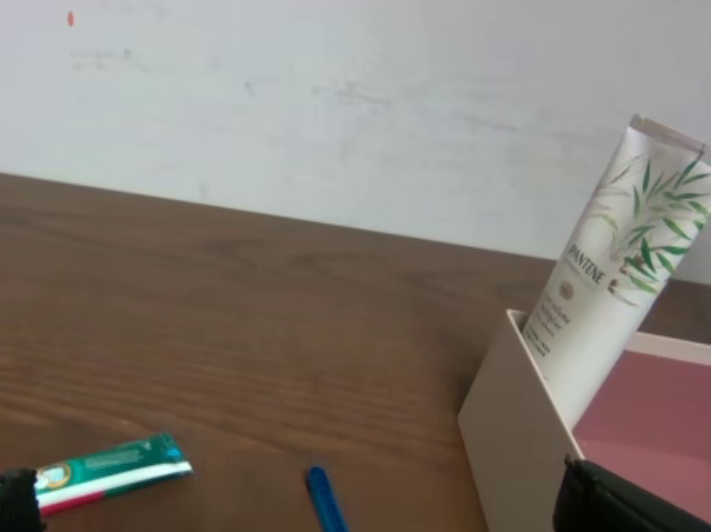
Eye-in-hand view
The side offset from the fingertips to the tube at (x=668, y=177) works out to 0.165 m to the right.
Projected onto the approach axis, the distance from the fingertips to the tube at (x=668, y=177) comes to 0.163 m.
